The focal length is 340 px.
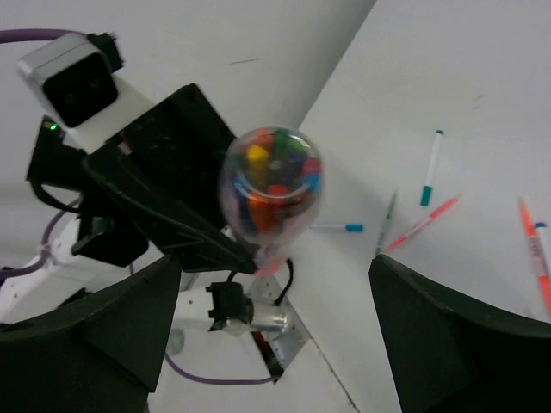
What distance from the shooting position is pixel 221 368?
30.58 inches

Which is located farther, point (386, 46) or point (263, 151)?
point (386, 46)

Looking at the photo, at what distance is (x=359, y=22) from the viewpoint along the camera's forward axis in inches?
32.44

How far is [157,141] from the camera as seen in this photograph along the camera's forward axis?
0.234 m

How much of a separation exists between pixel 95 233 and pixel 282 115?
0.636m

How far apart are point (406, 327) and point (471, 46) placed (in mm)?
579

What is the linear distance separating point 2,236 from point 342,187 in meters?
0.740

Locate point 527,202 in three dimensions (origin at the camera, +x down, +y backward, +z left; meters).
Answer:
(-0.010, -0.418, -0.306)

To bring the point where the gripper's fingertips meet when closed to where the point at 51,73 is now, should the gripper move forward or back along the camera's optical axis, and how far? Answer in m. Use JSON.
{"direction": "forward", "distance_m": 0.041}

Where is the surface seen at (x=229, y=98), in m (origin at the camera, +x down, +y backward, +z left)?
(-0.262, -0.789, 0.122)

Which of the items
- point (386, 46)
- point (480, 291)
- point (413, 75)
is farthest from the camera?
point (386, 46)

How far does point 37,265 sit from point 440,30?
0.699m

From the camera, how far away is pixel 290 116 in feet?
2.900

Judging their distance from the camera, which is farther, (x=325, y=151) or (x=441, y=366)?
(x=325, y=151)

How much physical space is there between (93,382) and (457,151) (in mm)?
539

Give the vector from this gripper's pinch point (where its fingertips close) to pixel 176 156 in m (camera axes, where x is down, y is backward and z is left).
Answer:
(-0.061, -0.094, 0.073)

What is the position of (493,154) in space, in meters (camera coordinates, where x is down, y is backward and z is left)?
(-0.078, -0.463, -0.293)

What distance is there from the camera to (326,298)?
24.09 inches

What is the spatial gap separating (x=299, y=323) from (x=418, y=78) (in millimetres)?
494

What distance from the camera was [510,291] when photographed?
0.407 m

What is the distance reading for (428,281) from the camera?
0.107m

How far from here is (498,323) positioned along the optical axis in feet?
0.233

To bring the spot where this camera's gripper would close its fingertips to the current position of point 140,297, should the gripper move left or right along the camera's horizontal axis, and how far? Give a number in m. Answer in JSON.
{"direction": "left", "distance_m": 0.041}

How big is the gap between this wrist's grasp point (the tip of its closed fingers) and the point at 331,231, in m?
0.506

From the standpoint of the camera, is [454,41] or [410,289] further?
[454,41]

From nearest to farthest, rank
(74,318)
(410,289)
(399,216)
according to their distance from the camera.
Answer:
(74,318) < (410,289) < (399,216)

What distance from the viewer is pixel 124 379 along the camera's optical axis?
0.307 feet
